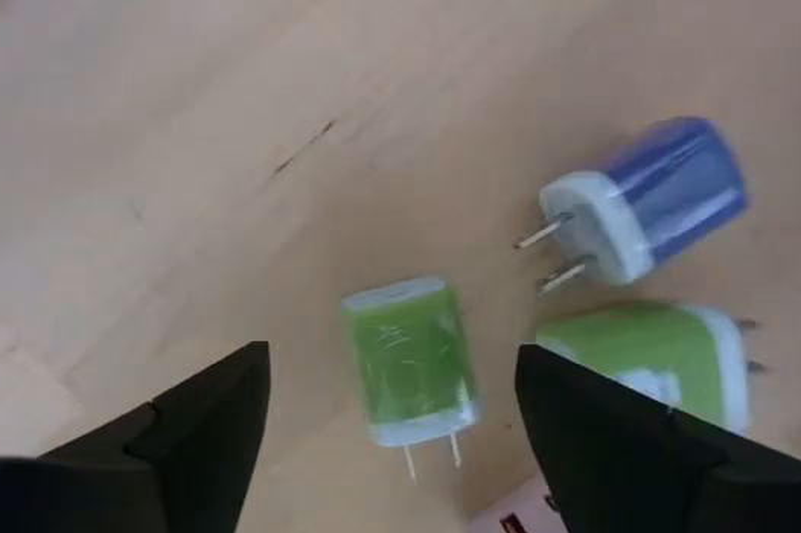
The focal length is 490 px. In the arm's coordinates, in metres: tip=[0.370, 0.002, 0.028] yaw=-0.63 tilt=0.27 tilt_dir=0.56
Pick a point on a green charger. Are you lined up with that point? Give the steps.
Green charger: pixel (408, 361)
Where the gripper would land: (376, 343)
Error right in the image ≈ 0.008 m
Error up in the image ≈ -0.004 m
Image right, in the arm's axes = (cos(yaw), sin(yaw)) = (cos(-0.63), sin(-0.63)) = (0.808, -0.589)
Image up, in the arm's axes = (-sin(yaw), cos(yaw)) = (0.589, 0.808)
Move = error right × image right + error up × image up = 0.008 × (0.808, -0.589) + (-0.004) × (0.589, 0.808) = (0.004, -0.008) m
New position = tip + move = (0.370, 0.002) + (0.004, -0.008) = (0.374, -0.006) m
Distance to move = √(0.004² + (-0.008)²) = 0.009 m
Lined up (within 0.02 m)? 0.009 < 0.02, so yes
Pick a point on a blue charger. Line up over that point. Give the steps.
Blue charger: pixel (646, 197)
Where the gripper would land: (376, 343)
Error right in the image ≈ 0.058 m
Error up in the image ≈ 0.036 m
Image right, in the arm's axes = (cos(yaw), sin(yaw)) = (cos(-0.63), sin(-0.63)) = (0.808, -0.589)
Image up, in the arm's axes = (-sin(yaw), cos(yaw)) = (0.589, 0.808)
Move = error right × image right + error up × image up = 0.058 × (0.808, -0.589) + 0.036 × (0.589, 0.808) = (0.068, -0.005) m
New position = tip + move = (0.370, 0.002) + (0.068, -0.005) = (0.438, -0.003) m
Distance to move = √(0.068² + (-0.005)²) = 0.068 m
Lined up to begin with (within 0.02 m)? 0.068 ≥ 0.02, so no
